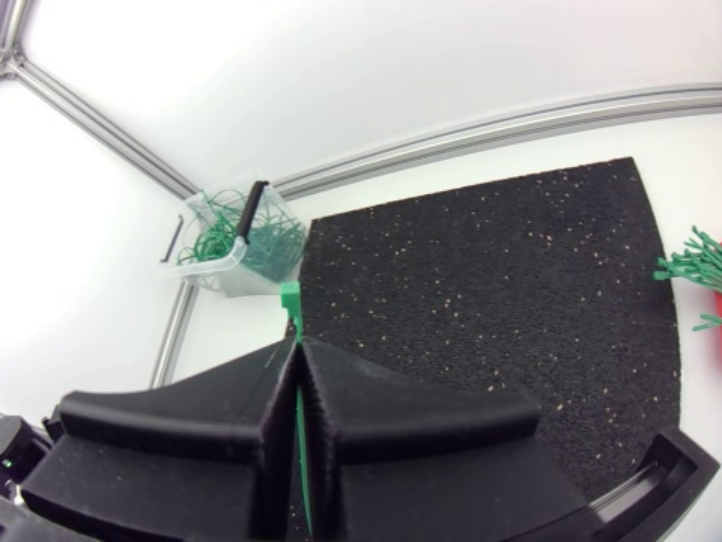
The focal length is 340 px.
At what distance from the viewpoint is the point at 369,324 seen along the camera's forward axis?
1.647 ft

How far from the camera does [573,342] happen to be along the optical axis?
0.344 meters

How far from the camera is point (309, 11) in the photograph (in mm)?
389

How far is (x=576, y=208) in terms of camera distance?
40.5cm

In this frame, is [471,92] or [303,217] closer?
[471,92]

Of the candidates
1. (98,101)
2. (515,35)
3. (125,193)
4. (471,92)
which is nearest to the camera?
(515,35)

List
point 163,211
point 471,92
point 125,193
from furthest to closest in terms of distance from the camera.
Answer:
point 163,211, point 125,193, point 471,92

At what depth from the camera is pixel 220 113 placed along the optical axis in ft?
1.942

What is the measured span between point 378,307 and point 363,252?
0.354 feet

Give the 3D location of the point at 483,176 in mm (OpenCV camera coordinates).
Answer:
(206, -150, 525)

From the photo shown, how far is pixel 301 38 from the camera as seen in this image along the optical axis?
435mm

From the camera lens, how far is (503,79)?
45.6 cm

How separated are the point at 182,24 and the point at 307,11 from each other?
0.214 meters

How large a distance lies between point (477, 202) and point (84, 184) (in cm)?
81.0

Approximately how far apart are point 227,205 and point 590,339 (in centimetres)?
65.5

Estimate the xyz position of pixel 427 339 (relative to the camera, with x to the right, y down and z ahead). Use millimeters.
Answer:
(91, 91, 446)

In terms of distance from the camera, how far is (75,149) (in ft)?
1.792

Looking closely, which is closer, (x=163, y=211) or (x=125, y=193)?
(x=125, y=193)

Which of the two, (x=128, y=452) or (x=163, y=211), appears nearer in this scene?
(x=128, y=452)

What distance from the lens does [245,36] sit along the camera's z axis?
42.9cm

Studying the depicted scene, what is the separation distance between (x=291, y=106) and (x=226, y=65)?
0.144 metres

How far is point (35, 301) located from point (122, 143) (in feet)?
1.400

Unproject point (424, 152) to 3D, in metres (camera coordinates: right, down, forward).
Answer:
(0.119, -0.207, 0.579)
